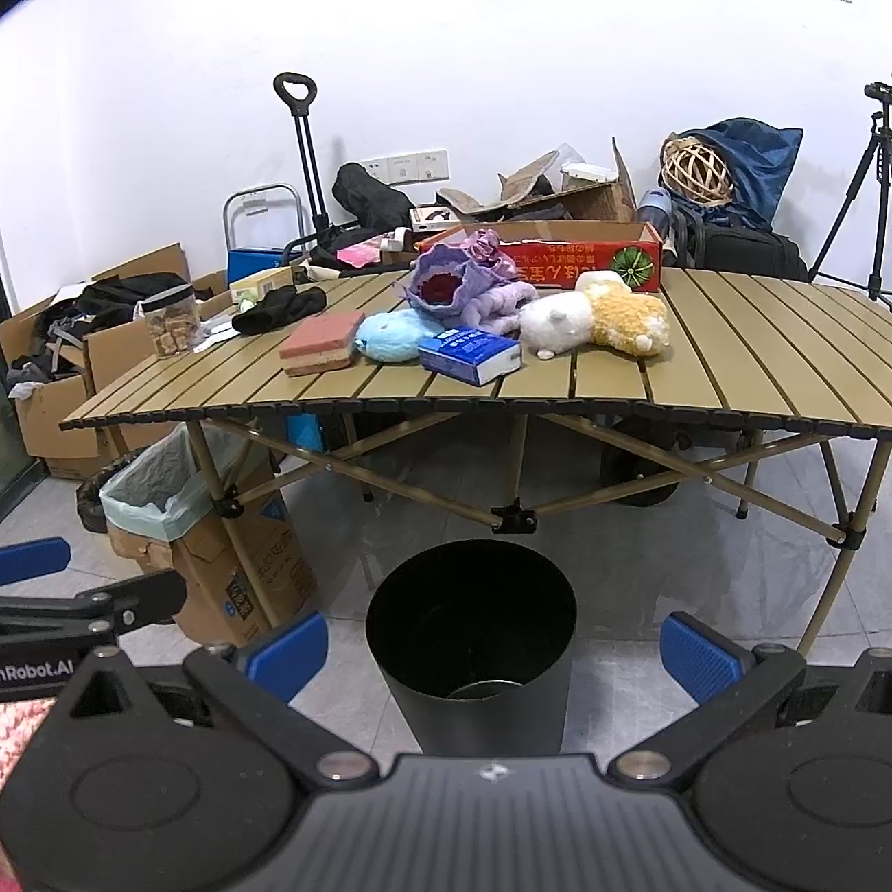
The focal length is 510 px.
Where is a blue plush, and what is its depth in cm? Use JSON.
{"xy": [392, 333], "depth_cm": 45.0}
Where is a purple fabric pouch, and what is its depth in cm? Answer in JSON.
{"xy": [444, 281], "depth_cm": 45.5}
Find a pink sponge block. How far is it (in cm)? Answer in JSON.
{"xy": [321, 341], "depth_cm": 45.9}
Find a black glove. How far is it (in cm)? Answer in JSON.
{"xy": [278, 309], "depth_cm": 62.6}
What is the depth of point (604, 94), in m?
1.035
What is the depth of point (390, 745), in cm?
66.5
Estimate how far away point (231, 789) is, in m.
0.047
